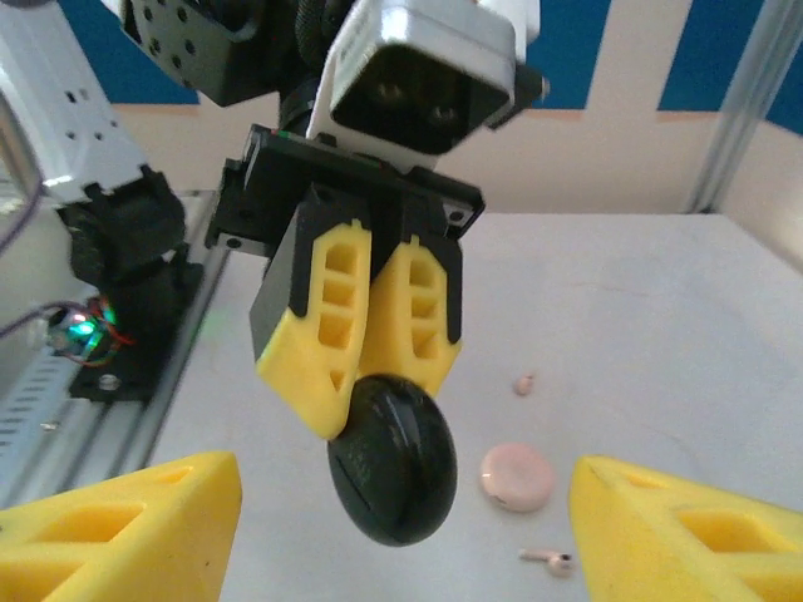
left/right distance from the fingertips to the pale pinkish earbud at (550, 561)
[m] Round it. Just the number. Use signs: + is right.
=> +0.09
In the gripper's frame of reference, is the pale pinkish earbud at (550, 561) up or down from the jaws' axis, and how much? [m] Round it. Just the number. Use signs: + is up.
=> -0.21
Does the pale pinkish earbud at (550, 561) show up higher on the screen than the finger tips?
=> no
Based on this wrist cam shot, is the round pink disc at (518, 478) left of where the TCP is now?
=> no
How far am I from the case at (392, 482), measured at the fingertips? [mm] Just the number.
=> 35
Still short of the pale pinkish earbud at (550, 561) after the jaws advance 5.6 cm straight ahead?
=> yes
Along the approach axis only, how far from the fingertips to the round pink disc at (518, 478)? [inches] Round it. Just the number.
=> 7
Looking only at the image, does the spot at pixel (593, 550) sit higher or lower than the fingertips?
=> lower
